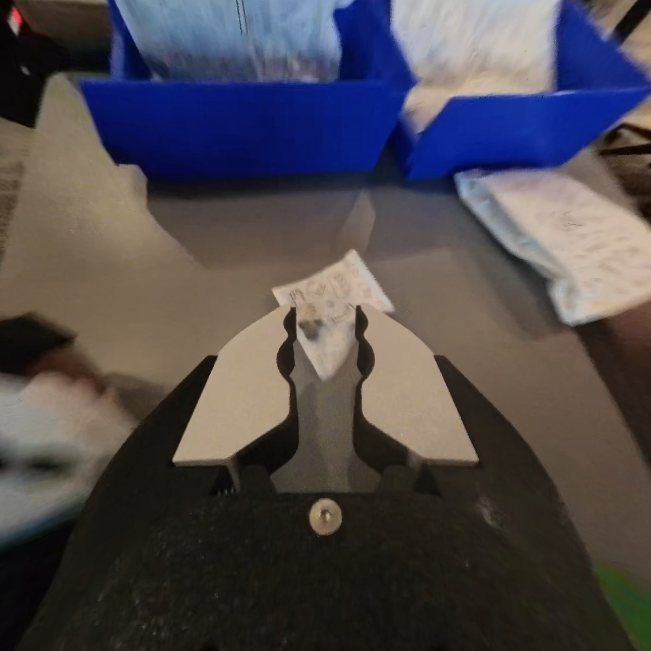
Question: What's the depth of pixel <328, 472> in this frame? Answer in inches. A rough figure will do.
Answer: 9 in.

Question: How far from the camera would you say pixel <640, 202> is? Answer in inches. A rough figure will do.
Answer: 58 in.

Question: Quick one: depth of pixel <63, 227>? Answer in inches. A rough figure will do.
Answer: 11 in.

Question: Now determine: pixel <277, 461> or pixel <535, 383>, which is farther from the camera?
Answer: Pixel <535, 383>.

